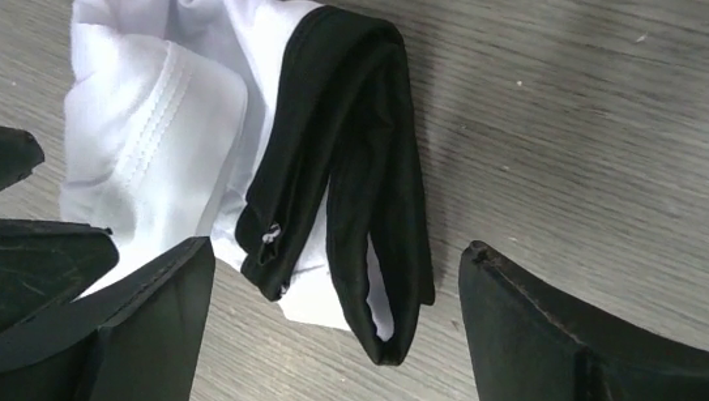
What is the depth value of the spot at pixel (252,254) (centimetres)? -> 18.5 cm
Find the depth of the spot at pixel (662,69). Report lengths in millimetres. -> 147 mm
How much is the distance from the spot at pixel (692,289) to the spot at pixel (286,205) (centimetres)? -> 12.1 cm
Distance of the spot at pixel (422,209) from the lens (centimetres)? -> 18.0 cm
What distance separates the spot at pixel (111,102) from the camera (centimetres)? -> 15.7 cm
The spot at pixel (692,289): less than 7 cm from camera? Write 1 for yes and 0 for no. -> 0
